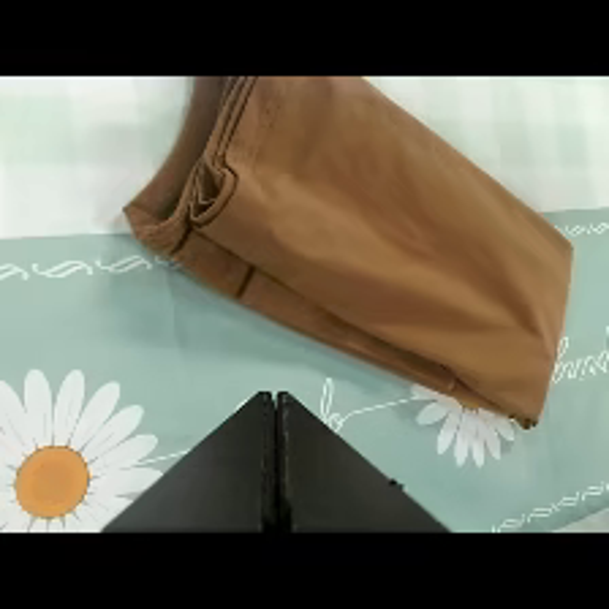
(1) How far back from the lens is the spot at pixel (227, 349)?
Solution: 404 mm
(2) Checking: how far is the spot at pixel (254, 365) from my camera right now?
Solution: 412 mm
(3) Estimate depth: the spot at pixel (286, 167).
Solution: 401 mm
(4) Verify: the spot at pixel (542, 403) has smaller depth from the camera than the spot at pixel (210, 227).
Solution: No
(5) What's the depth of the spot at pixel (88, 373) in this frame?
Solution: 360 mm
